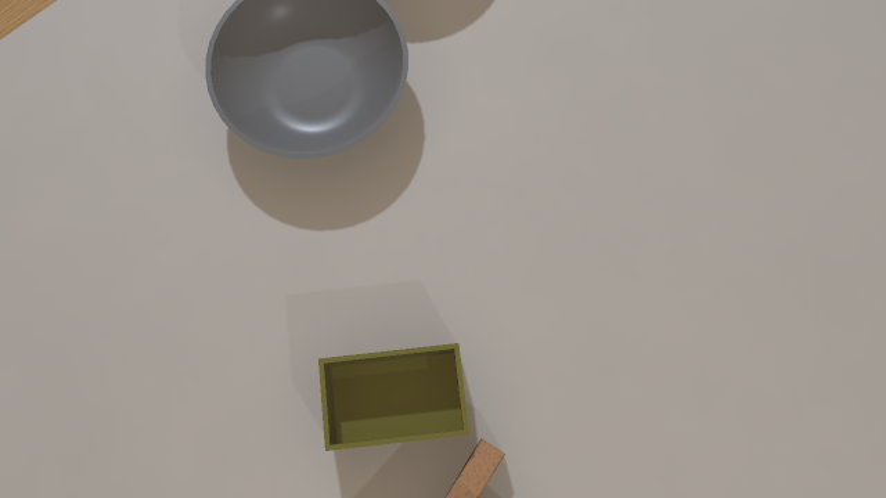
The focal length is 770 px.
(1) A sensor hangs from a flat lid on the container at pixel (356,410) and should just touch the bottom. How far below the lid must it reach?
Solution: 2.5 cm
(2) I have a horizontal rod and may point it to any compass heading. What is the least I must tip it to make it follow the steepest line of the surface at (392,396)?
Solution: 0°
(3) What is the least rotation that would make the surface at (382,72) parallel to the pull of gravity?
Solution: 49°
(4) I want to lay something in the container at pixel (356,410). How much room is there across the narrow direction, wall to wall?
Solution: 4.1 cm
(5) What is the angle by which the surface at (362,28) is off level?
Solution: 42°
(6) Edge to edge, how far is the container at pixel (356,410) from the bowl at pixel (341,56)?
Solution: 10.6 cm
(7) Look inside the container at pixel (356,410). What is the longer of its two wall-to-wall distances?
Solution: 6.7 cm
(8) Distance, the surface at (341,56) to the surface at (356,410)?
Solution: 20.5 cm
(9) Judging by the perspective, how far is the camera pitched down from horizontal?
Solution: 77°
